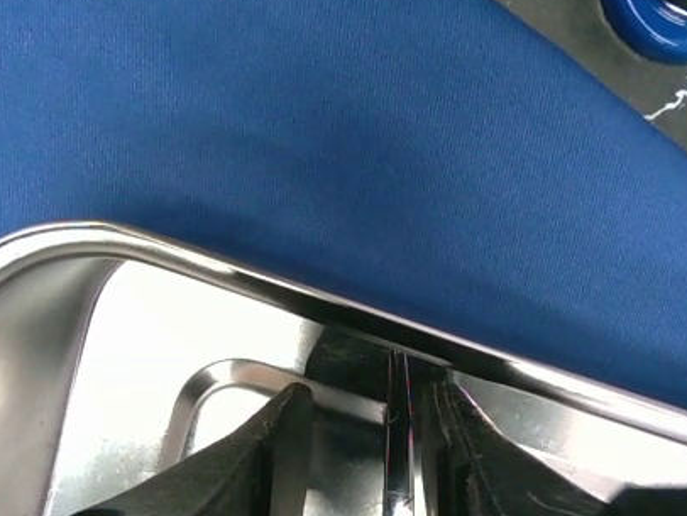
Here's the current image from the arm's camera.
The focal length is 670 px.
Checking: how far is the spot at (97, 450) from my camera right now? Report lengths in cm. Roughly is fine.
I'd estimate 16 cm.
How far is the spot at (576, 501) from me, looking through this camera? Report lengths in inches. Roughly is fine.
The spot at (576, 501) sits about 3 in away.
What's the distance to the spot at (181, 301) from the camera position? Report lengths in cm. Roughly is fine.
About 15 cm from the camera.
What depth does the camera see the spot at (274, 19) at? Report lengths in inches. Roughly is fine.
Maybe 5 in.
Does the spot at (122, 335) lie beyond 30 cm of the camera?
no
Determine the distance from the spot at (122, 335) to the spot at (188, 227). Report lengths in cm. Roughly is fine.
Close to 3 cm.
